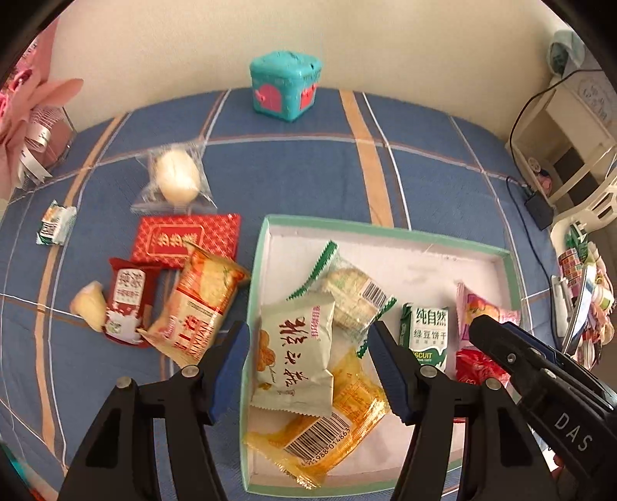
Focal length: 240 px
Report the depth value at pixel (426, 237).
214 millimeters.
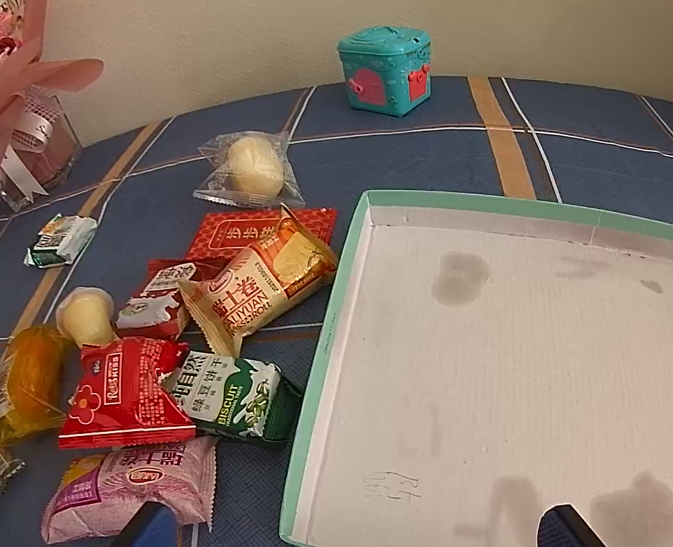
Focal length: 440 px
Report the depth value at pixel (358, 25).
505 millimeters.
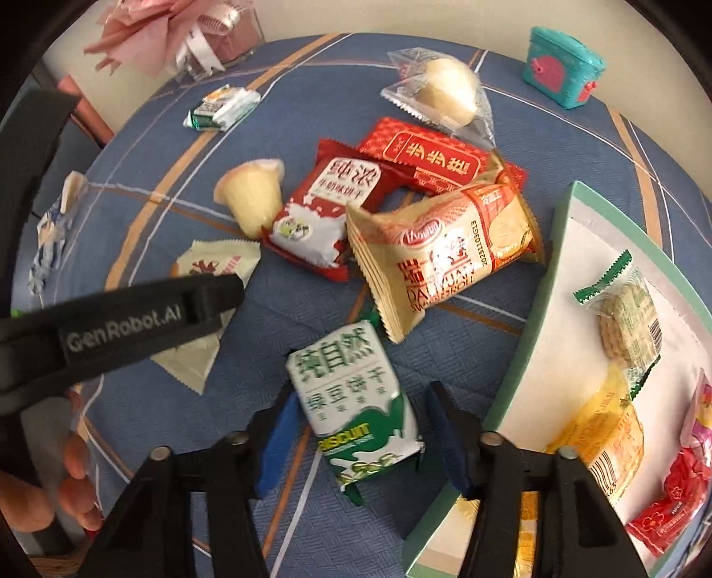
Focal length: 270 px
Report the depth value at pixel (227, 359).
141 millimeters.
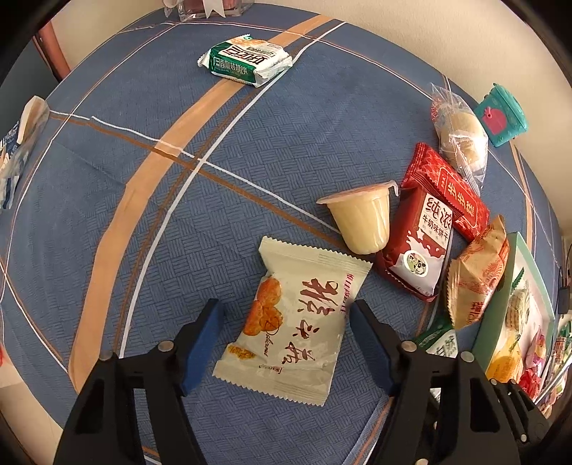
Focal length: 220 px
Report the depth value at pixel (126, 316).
110 millimeters.
